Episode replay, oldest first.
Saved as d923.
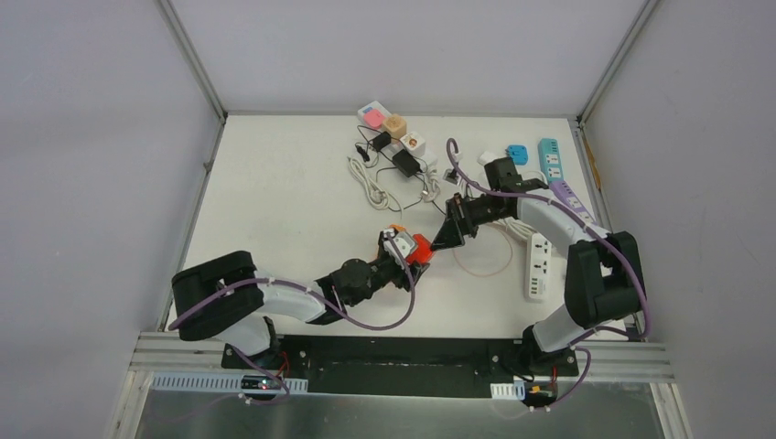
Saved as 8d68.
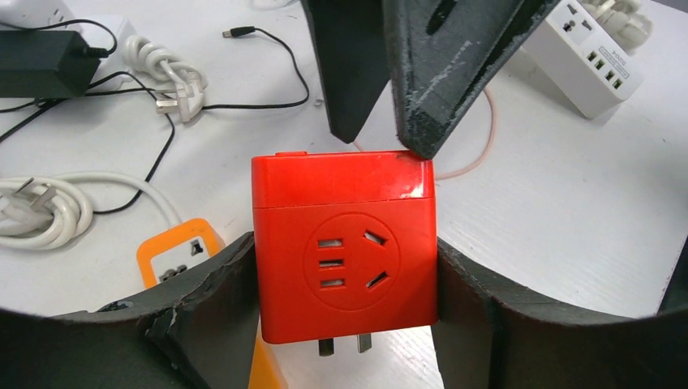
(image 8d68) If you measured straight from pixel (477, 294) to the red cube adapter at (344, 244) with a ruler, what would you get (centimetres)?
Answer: 4.4
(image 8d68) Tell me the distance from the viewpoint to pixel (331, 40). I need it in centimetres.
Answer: 18.7
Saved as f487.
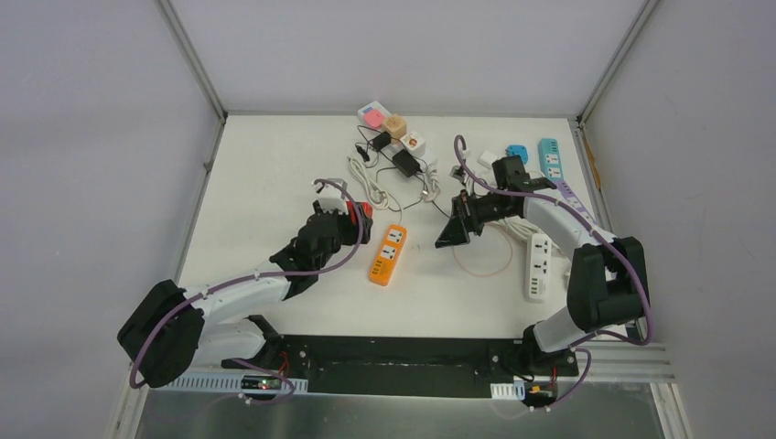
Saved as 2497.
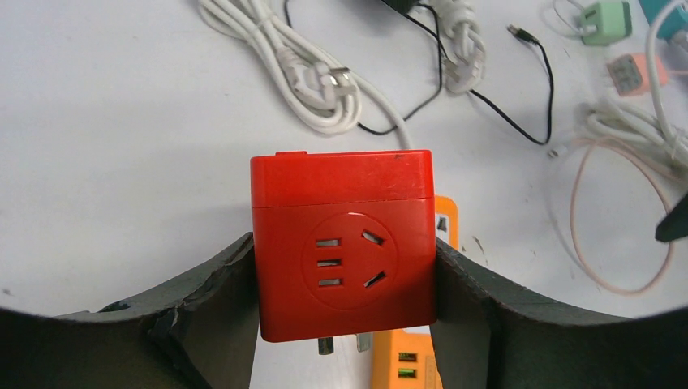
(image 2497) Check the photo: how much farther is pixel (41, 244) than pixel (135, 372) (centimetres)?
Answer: 15.6
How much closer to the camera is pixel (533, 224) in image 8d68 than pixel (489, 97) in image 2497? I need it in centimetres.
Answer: 7.7
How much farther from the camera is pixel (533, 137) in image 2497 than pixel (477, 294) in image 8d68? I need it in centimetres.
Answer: 26.3
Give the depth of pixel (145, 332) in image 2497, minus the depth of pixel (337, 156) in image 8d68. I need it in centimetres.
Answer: -5.4
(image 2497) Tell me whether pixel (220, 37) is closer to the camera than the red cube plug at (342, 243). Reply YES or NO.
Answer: NO.
